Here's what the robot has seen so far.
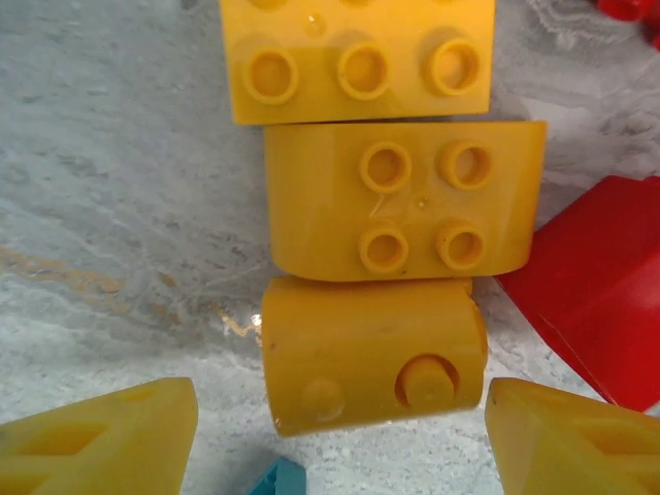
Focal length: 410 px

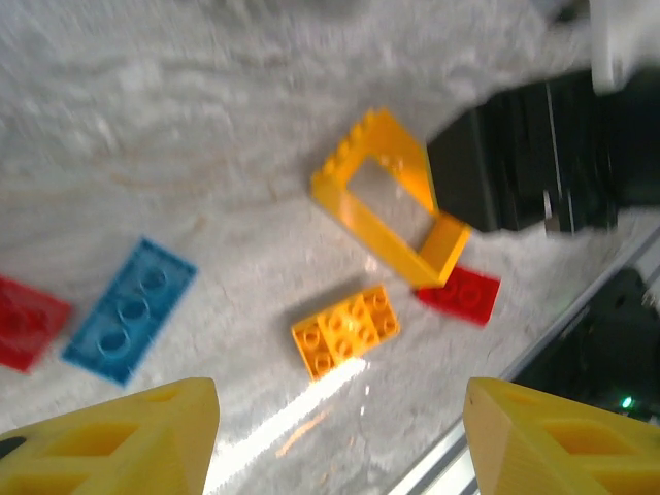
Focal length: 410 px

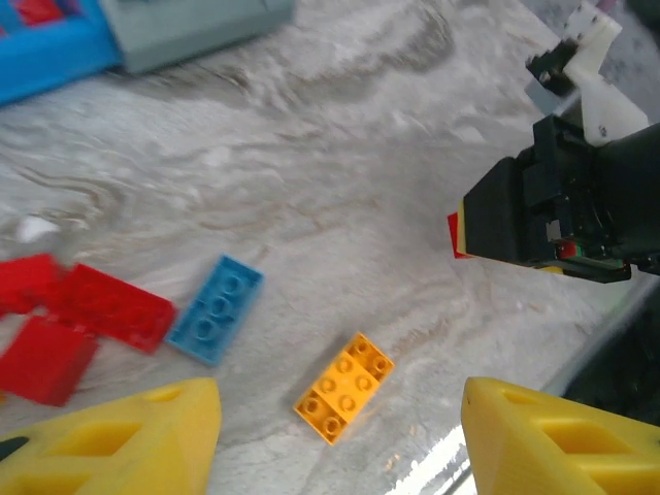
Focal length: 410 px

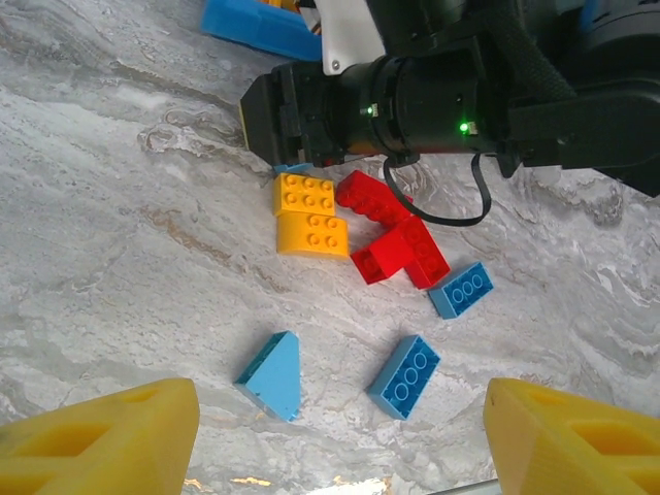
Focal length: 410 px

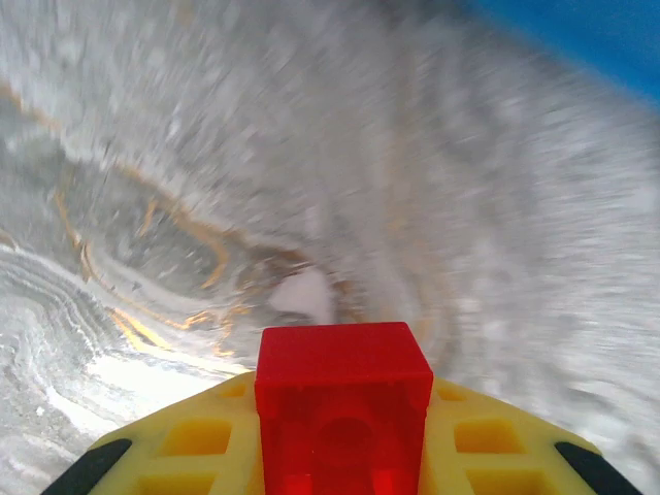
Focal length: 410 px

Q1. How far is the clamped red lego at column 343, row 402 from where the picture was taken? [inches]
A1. 2.7in

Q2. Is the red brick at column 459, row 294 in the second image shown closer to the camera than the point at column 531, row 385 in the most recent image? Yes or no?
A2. No

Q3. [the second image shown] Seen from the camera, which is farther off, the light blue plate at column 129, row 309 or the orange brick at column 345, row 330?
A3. The orange brick

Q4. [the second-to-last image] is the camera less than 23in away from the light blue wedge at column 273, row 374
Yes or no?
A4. Yes

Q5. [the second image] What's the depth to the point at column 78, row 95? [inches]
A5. 8.2in

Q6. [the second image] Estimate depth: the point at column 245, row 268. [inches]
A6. 9.2in

